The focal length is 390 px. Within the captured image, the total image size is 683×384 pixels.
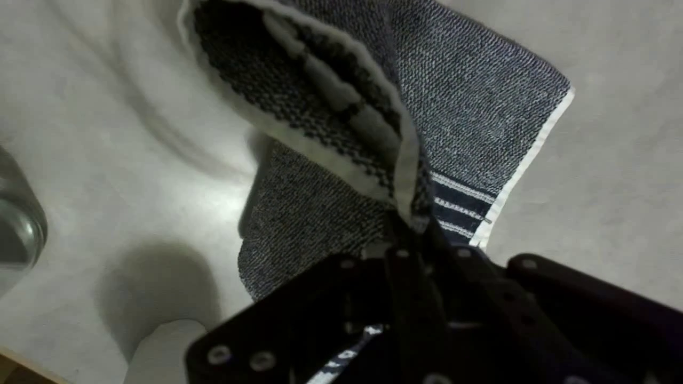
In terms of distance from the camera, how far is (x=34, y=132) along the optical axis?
27.9cm

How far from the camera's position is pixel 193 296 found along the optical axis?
34.6cm

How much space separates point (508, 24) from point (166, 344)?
39.4 centimetres

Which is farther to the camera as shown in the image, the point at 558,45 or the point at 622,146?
the point at 622,146

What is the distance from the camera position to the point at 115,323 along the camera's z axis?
0.34 metres

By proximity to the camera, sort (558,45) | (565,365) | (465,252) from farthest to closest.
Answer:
(558,45)
(465,252)
(565,365)

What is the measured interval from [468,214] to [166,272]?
11.06 inches

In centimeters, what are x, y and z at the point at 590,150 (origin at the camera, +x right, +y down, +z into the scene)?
(25.3, -4.5, 40.1)

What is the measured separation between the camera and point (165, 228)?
32.2 cm

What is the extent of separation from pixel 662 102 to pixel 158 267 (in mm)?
512

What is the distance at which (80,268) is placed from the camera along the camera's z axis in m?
0.32

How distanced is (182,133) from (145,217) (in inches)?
3.02

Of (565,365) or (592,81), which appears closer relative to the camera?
(565,365)

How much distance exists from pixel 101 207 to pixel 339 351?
26.9 cm

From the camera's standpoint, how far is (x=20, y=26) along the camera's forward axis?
0.846 ft

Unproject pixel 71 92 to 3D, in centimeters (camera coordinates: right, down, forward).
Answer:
(-19.1, -7.2, 27.6)

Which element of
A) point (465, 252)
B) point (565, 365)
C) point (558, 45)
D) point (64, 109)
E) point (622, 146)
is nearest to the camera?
point (565, 365)

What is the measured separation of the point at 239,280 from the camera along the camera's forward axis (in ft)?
1.15

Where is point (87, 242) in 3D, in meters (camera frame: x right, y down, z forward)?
(-0.203, 0.039, 0.312)

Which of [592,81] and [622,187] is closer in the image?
[592,81]

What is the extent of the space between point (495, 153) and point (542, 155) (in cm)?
5.8

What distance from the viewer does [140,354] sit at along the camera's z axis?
327 mm

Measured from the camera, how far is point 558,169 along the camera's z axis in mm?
400
